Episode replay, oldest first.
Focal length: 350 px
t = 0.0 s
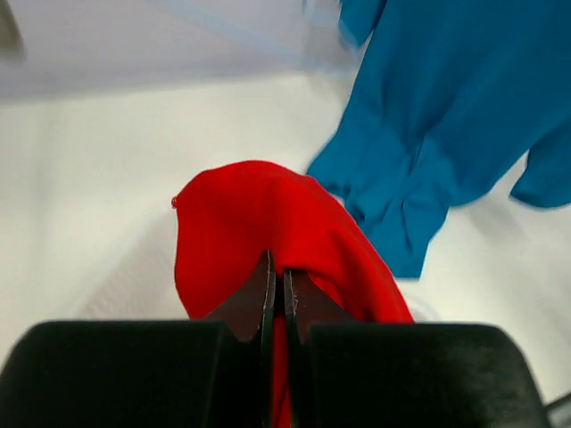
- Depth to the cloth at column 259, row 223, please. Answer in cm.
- It's roughly 14.4 centimetres from the lens.
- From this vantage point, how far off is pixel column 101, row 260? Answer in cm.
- Somewhere near 45.9 centimetres.
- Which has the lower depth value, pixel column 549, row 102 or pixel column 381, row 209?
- It's pixel column 549, row 102.
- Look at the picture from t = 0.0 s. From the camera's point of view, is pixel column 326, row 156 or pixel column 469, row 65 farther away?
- Probably pixel column 326, row 156.
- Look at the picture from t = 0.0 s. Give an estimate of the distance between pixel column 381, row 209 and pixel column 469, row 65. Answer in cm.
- Roughly 24.3 centimetres.
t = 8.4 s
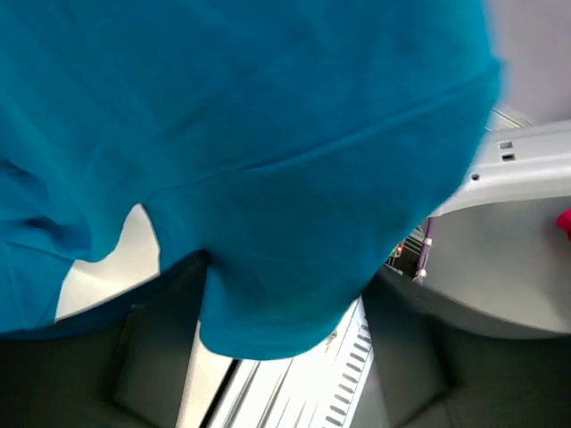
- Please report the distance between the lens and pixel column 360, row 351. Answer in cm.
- I'd say 38.0 centimetres.
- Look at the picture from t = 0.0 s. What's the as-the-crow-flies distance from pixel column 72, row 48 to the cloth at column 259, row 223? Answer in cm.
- About 64.2 centimetres.
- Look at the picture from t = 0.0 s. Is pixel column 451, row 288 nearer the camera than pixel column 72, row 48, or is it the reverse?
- Pixel column 451, row 288 sits closer.
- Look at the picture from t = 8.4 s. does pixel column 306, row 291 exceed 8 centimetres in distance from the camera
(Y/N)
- Y
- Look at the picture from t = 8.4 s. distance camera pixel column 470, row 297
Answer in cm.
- Its depth is about 43.2 centimetres.
